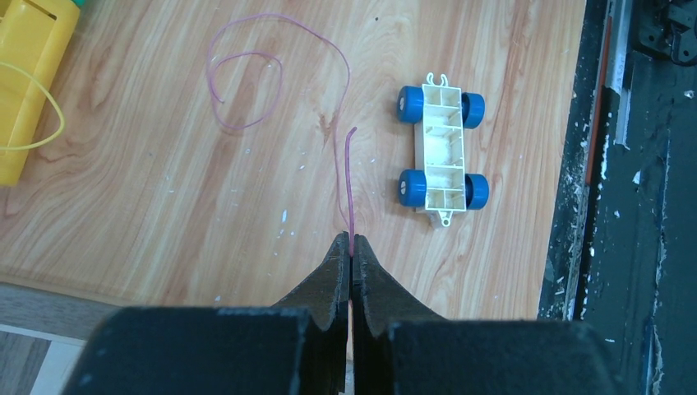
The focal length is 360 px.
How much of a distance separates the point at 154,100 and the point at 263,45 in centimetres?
8.9

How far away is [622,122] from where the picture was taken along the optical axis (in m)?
0.326

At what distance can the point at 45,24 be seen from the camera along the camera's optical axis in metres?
0.209

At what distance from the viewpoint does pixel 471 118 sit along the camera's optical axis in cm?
26.7

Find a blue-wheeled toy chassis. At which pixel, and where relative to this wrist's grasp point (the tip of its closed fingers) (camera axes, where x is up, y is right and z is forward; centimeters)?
(442, 146), offset (5.7, 6.7, 11.5)

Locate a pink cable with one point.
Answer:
(351, 189)

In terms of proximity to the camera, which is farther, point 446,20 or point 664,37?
point 664,37

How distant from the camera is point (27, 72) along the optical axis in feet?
0.607

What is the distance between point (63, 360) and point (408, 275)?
0.215 m

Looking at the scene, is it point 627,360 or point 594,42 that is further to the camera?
point 594,42

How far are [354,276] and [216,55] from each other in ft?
0.765

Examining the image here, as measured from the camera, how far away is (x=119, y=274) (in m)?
0.227

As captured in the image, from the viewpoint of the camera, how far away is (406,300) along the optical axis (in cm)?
8.3

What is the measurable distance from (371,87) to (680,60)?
1.012 feet

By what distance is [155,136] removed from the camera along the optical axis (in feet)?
0.806

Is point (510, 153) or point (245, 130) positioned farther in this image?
point (510, 153)

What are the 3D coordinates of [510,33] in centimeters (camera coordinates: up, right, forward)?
(15.2, 14.1, 32.0)

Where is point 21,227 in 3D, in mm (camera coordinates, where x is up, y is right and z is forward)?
(-17, -209, 221)

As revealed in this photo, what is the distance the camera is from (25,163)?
0.227m
